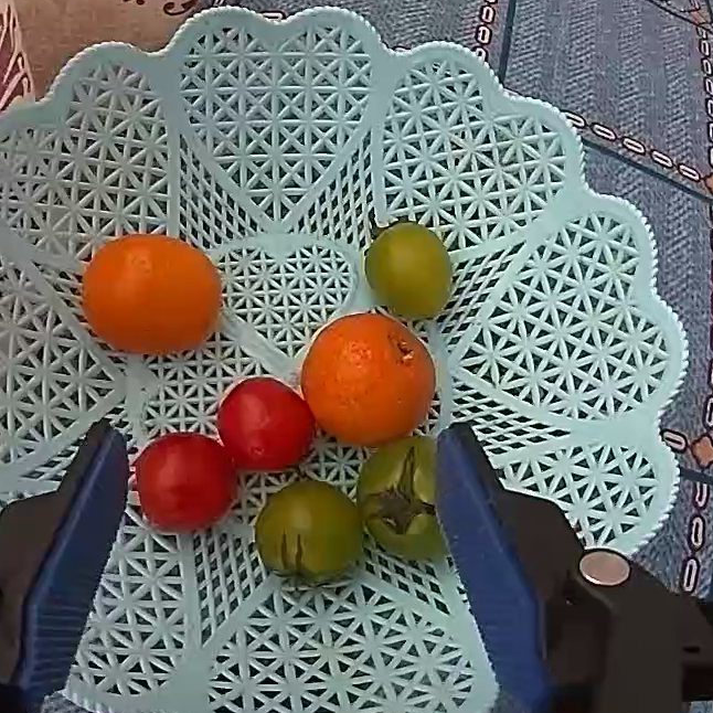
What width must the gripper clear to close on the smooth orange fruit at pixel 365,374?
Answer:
3.6 cm
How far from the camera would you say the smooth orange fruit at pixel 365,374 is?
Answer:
18.1 cm
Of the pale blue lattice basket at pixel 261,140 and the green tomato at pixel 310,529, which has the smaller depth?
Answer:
The green tomato
